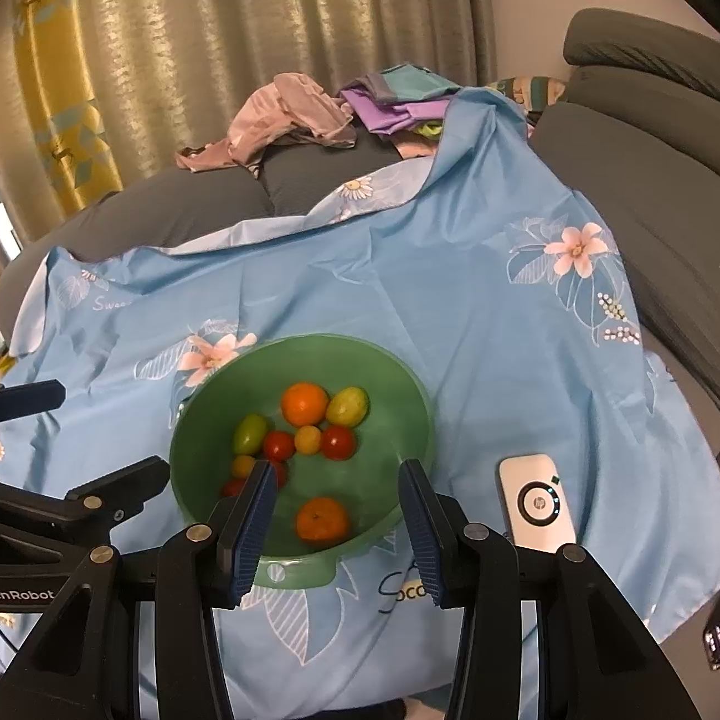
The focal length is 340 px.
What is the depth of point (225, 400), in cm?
30.6
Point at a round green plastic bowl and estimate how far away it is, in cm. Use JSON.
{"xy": [414, 399], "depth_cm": 26.0}
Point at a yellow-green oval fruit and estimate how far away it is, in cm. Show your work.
Pixel: (348, 406)
Endpoints: (329, 402), (367, 410)
Size in pixels = sqrt((367 - 329)**2 + (410 - 402)**2) = 39 px
Physical size ~ 3.6 cm
Depth = focal length * physical size / size in pixels = 340 * 3.6 / 39 = 31.4 cm
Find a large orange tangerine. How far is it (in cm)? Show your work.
Pixel: (304, 404)
Endpoints: (280, 409), (329, 399)
Size in pixels = sqrt((329 - 280)**2 + (409 - 399)**2) = 50 px
Physical size ~ 4.8 cm
Depth = focal length * physical size / size in pixels = 340 * 4.8 / 50 = 32.6 cm
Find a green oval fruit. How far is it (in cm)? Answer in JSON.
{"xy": [250, 434], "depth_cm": 30.5}
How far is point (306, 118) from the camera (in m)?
0.482
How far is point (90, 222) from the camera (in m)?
0.519
